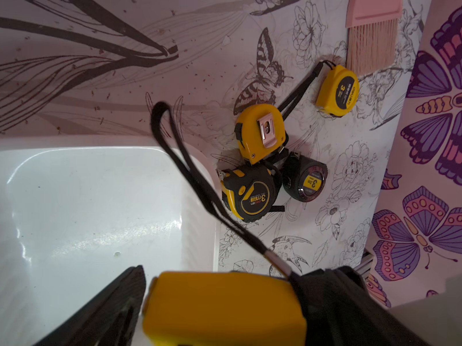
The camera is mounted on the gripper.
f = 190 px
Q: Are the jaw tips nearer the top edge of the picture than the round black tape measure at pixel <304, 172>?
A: No.
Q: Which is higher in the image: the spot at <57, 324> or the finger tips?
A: In the image, the finger tips appear higher than the spot at <57, 324>.
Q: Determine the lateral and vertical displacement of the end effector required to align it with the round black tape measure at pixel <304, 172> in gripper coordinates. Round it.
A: Shift 9 cm right and 3 cm down.
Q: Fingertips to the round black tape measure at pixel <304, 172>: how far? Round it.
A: The gap is 18 cm.
